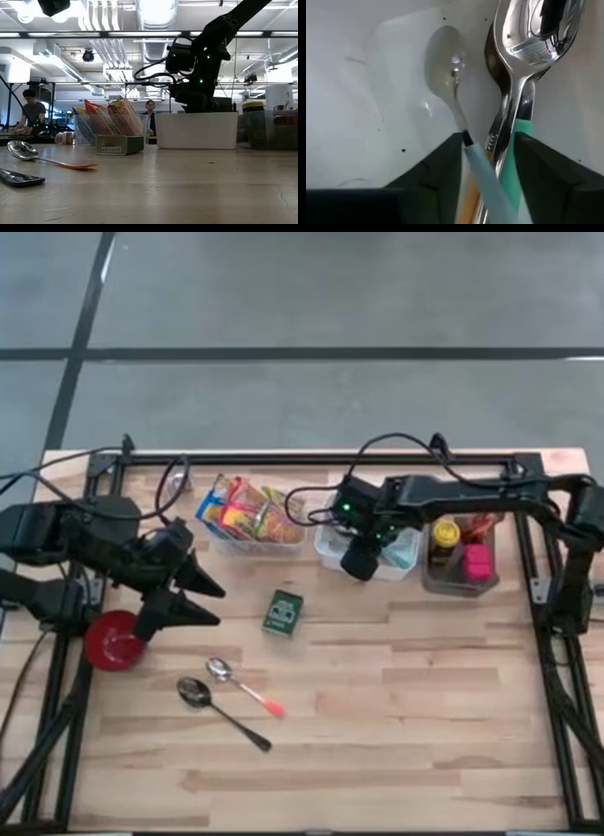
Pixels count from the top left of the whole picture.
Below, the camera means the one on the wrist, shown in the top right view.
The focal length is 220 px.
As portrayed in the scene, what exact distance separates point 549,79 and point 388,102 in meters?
0.10

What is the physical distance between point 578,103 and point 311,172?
0.17 meters

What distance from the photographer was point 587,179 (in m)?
0.06

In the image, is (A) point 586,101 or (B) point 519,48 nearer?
(B) point 519,48

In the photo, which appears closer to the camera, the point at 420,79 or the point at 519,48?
the point at 519,48

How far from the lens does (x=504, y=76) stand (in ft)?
0.36

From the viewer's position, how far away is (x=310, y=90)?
5.49 inches

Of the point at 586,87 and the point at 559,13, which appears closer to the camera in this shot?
the point at 559,13

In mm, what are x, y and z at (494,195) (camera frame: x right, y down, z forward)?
(20, 43, 111)

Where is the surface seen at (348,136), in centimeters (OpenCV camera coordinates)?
(-6.6, 1.5, 14.2)

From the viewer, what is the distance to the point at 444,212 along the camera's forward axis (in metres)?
0.07

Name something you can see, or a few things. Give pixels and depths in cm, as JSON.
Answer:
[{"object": "spoon handles", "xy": [494, 163], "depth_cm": 11.1}]

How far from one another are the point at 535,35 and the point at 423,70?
0.07m

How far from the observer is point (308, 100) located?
140 millimetres

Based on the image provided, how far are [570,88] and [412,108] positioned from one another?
100mm

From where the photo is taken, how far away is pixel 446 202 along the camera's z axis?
0.226ft

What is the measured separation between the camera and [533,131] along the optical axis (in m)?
0.13

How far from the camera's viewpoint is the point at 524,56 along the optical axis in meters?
0.10
